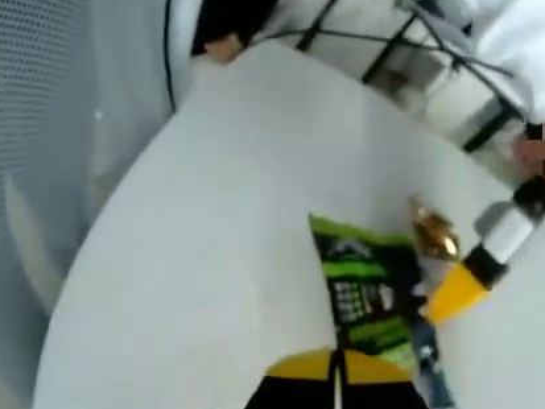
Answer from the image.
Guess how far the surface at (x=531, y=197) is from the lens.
In camera coordinates, the surface at (x=531, y=197) has a depth of 0.113 metres.

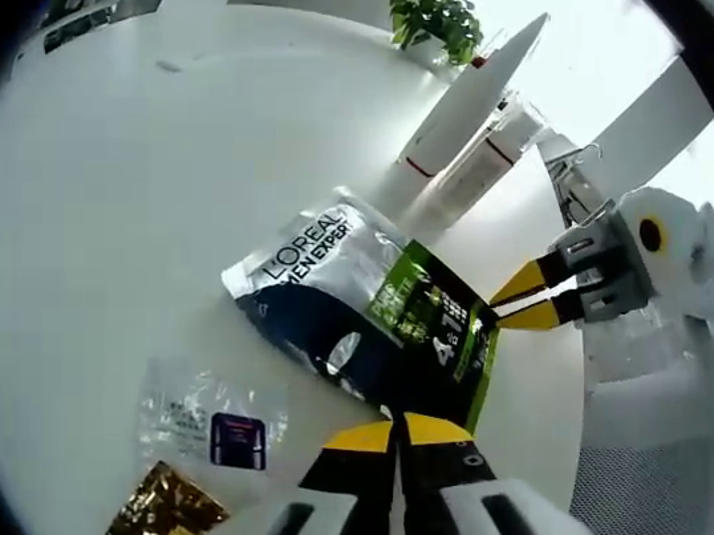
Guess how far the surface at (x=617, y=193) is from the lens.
In camera coordinates, the surface at (x=617, y=193) has a depth of 1.583 metres.

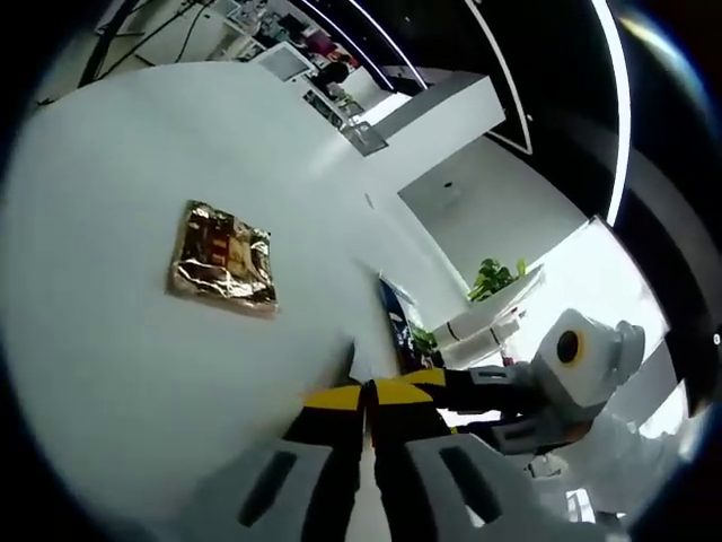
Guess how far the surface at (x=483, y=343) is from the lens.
In camera coordinates, the surface at (x=483, y=343) has a depth of 0.267 metres.

